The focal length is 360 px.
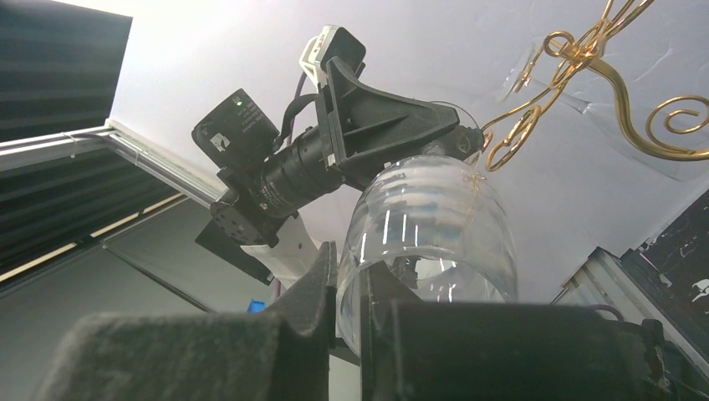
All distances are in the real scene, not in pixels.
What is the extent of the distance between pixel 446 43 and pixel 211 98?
438 mm

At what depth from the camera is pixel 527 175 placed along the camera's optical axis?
2.014ft

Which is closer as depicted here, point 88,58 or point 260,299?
point 88,58

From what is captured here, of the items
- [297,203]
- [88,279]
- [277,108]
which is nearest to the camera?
[297,203]

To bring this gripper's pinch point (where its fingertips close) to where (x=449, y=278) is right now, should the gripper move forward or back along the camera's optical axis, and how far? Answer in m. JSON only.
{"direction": "back", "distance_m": 0.026}

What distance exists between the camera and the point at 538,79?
56.1 centimetres

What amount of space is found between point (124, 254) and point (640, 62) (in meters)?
3.228

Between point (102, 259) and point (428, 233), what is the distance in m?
3.243

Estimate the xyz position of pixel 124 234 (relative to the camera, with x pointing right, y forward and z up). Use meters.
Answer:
(-1.898, 2.955, -0.247)

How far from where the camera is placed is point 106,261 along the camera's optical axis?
2695 millimetres

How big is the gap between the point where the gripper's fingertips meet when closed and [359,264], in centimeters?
3.4

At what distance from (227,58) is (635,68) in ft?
2.174

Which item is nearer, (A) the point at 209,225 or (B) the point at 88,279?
(A) the point at 209,225

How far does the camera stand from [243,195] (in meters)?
0.359

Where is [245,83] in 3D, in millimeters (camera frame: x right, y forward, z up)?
(-203, 669, 223)

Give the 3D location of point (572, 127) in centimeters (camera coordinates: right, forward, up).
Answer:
(34.6, 57.4, 12.3)

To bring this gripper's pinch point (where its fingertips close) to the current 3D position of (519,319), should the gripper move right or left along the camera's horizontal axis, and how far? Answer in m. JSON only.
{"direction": "right", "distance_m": 0.023}

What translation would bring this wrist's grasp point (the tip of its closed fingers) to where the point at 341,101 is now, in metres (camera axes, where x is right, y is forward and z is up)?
(-0.002, 0.113, 0.092)

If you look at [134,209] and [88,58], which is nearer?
[88,58]

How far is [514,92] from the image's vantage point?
575 mm

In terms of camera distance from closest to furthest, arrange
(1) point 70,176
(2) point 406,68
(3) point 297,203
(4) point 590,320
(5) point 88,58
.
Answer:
(4) point 590,320 < (3) point 297,203 < (2) point 406,68 < (5) point 88,58 < (1) point 70,176

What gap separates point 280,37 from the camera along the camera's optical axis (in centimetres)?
62.9

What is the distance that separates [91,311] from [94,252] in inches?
21.96

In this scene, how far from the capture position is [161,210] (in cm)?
329.7

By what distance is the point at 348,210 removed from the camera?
27.08 inches

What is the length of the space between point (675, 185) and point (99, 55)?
255.6 cm

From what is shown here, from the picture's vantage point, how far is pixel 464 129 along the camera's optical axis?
26.1cm
